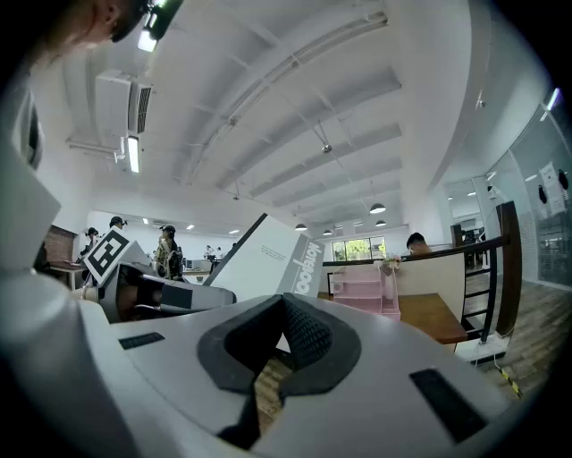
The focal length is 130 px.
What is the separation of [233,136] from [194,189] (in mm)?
2669

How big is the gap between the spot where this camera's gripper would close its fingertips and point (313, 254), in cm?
12.8

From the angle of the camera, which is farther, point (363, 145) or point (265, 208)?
point (265, 208)

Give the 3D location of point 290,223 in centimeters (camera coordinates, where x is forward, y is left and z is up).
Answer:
(627.2, -27.4, 18.1)

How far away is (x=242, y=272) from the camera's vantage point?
16.8 cm

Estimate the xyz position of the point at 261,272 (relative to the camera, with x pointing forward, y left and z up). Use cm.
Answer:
(17.6, 3.2, -6.1)

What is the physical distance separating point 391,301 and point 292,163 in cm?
387.4

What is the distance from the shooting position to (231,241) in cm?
536.5

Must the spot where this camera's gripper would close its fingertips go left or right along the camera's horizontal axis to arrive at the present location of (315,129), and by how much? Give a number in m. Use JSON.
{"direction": "right", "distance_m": 0.646}

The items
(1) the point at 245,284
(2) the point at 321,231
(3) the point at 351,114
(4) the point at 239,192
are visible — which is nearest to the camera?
(1) the point at 245,284

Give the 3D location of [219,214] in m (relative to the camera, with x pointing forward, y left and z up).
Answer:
(4.790, 2.473, 0.484)

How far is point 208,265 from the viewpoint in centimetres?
298.4

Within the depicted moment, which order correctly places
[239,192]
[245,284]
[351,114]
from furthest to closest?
1. [239,192]
2. [351,114]
3. [245,284]

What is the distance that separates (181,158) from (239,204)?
2761 mm

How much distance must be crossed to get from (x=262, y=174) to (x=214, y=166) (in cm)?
148.6

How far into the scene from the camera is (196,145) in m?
2.304

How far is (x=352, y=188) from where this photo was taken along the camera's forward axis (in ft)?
15.150

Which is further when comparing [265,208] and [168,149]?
[265,208]

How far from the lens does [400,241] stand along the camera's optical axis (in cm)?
469.4

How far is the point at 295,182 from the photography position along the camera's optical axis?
4587 millimetres

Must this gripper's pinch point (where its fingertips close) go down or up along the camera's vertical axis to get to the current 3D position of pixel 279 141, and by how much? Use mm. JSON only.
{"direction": "up", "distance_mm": 1992}

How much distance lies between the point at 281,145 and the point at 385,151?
288.3 centimetres

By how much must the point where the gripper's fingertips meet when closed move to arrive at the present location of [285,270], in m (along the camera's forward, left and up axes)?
(0.080, -0.008, -0.009)

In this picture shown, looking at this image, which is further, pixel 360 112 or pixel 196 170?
pixel 196 170

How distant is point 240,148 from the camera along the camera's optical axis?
2.902 m

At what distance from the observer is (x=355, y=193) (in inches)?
193.16

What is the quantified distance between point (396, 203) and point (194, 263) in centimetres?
766.7
